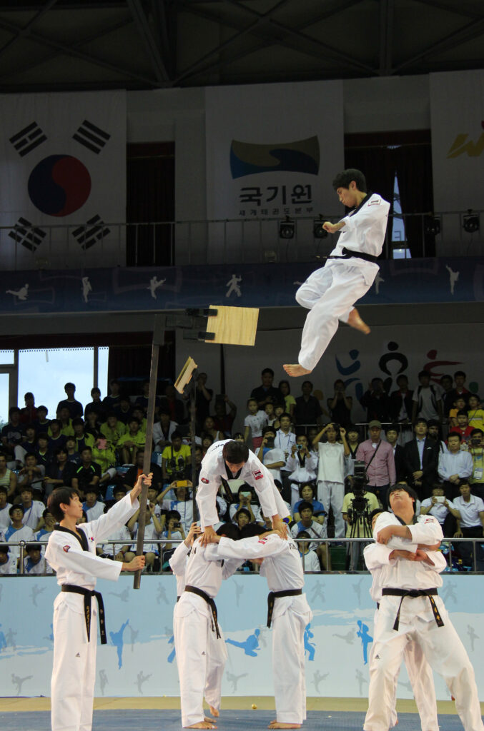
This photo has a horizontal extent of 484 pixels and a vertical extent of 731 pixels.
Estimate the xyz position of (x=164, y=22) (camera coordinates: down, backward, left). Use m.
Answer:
(-6.44, -16.00, 1.46)

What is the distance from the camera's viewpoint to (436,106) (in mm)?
15508

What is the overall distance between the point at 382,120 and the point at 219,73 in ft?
11.5

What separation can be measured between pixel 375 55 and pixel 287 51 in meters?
1.78

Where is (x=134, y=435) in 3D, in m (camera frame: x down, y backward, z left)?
(1.08, -13.27, 1.68)

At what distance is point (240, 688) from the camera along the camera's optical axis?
9.17 m

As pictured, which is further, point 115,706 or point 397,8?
point 397,8

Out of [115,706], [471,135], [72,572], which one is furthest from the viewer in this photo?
[471,135]

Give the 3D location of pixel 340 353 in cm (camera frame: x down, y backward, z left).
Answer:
(-23, -1583, -183)

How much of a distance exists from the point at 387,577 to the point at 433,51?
12.9 metres

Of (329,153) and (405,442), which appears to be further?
(329,153)

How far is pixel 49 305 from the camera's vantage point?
47.1ft

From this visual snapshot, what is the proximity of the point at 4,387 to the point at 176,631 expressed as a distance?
1092cm

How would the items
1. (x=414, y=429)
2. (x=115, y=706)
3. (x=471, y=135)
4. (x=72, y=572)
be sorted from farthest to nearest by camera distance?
(x=471, y=135)
(x=414, y=429)
(x=115, y=706)
(x=72, y=572)

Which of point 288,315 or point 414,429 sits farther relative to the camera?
point 288,315

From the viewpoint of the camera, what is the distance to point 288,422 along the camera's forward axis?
1245 centimetres

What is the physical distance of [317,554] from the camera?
9688mm

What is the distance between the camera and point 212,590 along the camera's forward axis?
720 cm

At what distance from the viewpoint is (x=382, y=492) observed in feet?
37.7

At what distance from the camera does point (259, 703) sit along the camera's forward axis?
8789 mm

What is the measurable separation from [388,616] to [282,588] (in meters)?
1.39

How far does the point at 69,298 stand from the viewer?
14367mm

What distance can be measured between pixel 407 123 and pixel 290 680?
39.8 feet
